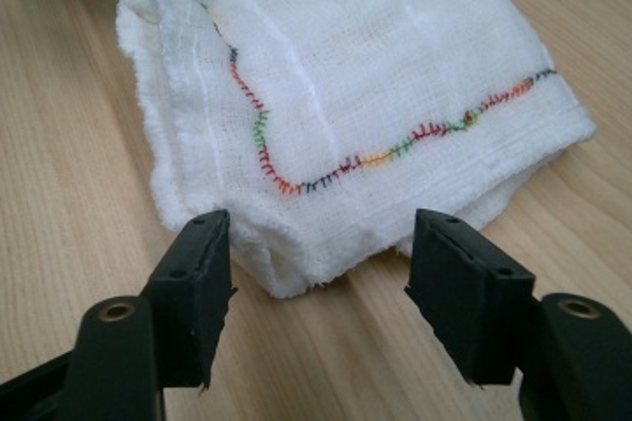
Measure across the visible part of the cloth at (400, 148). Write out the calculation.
Actual size ≈ 14.0 cm
Endpoints: (153, 148), (564, 148)
Size in pixels = 564 - 153 = 411 px
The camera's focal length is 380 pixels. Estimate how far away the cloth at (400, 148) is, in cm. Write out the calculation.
Distance = focal length · actual size / size in pixels = 380 · 14.0 / 411 = 12.9 cm
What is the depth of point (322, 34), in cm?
14.2
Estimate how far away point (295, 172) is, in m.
0.125
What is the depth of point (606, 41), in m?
0.186
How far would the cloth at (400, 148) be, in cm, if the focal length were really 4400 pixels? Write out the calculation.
Distance = focal length · actual size / size in pixels = 4400 · 14.0 / 411 = 149.9 cm
